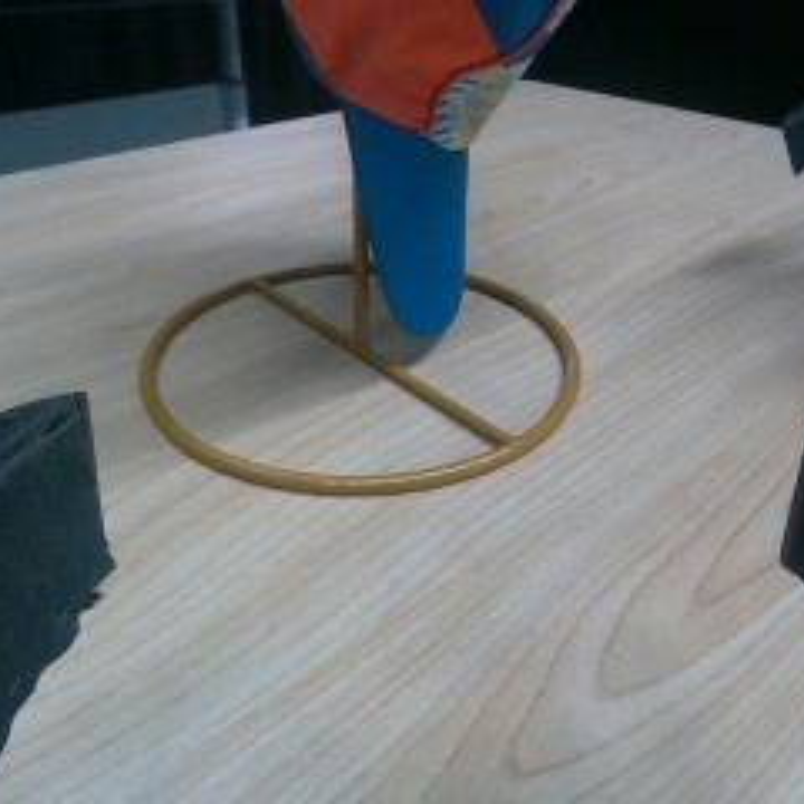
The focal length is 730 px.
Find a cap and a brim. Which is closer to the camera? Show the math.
Cap: at (417, 61), depth ≈ 18.9 cm
Brim: at (413, 175), depth ≈ 22.9 cm
Compare the depths: 18.9 < 22.9
Closer to the camera: cap
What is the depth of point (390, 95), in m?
0.20
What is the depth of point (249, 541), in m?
0.20
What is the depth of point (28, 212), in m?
0.41
